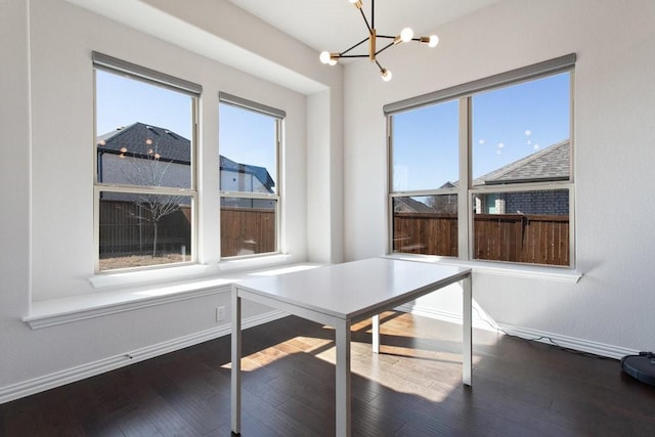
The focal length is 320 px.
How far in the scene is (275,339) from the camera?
2.91 metres

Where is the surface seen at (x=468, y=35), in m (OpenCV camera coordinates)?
(1.39, -1.81, 3.17)

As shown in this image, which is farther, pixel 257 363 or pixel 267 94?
pixel 267 94

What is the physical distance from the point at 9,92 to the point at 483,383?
3.51m

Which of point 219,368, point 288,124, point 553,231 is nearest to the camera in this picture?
point 219,368

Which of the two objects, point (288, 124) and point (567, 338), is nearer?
point (567, 338)

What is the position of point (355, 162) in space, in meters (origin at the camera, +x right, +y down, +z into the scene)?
(0.36, -0.73, 4.15)

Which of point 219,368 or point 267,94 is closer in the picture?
point 219,368

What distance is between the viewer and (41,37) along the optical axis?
7.58 ft

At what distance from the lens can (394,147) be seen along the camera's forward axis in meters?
3.89

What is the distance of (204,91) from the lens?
3254 millimetres

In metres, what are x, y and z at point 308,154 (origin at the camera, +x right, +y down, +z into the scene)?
(-0.26, -0.87, 4.33)

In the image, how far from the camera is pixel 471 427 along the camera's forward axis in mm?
1706

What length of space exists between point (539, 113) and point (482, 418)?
2567 mm

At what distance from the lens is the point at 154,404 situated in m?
1.92

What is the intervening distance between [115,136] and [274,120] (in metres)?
1.85

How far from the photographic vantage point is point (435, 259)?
354 cm

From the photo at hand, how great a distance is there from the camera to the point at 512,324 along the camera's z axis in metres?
2.95

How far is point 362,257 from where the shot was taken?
4102 mm

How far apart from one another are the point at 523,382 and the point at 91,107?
12.3 feet

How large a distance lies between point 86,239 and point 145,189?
2.05 feet

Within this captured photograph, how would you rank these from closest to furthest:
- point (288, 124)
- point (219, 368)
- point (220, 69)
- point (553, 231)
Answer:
point (219, 368)
point (553, 231)
point (220, 69)
point (288, 124)

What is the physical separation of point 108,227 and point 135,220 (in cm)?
22
